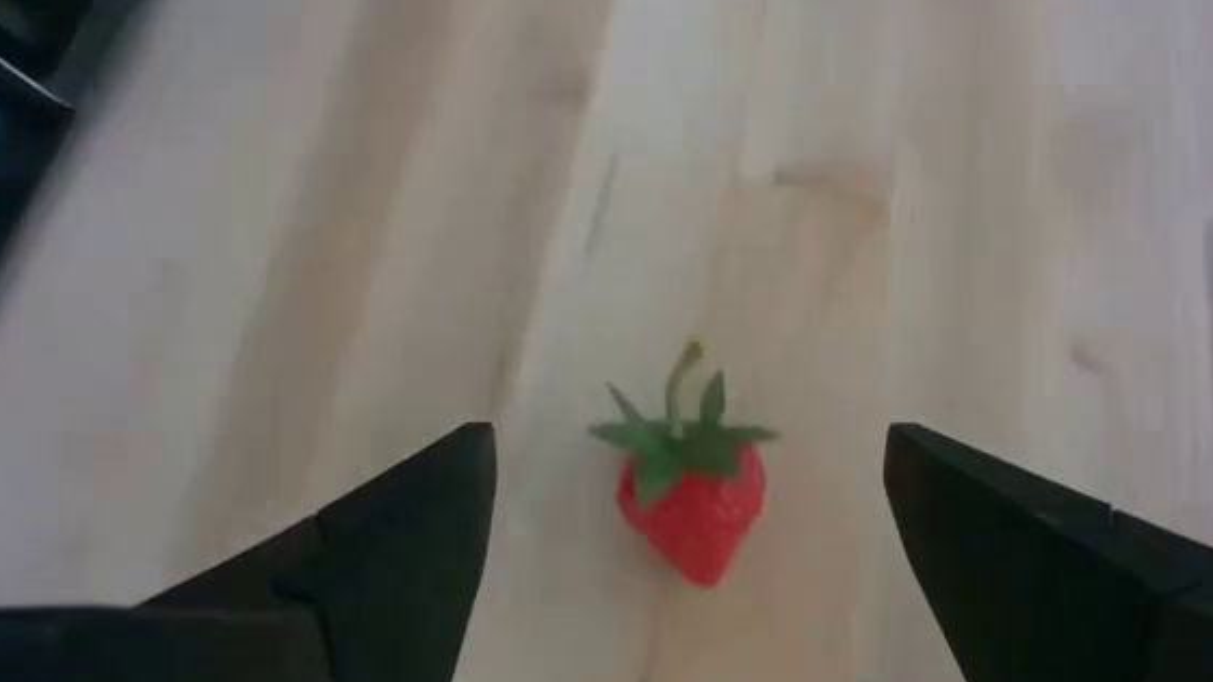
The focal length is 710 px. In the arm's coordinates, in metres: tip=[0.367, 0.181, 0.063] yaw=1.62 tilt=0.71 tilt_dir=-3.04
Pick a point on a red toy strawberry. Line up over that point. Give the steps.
Red toy strawberry: pixel (694, 483)
Going straight down, the gripper lands at: (703, 486)
Offset right in the image ≈ -0.003 m
Offset up in the image ≈ 0.000 m
Image right, in the arm's axes = (cos(yaw), sin(yaw)) = (cos(1.62), sin(1.62)) = (-0.049, 0.999)
Image up, in the arm's axes = (-sin(yaw), cos(yaw)) = (-0.999, -0.049)
Move = offset right × image right + offset up × image up = -0.003 × (-0.049, 0.999) + 0.000 × (-0.999, -0.049) = (0.000, -0.003) m
Goal = tip + move = (0.367, 0.181) + (0.000, -0.003) = (0.367, 0.178) m
Length of the move = √(0.000² + (-0.003)²) = 0.003 m
Lined up before the move (within 0.02 m)? 0.003 < 0.02, so yes
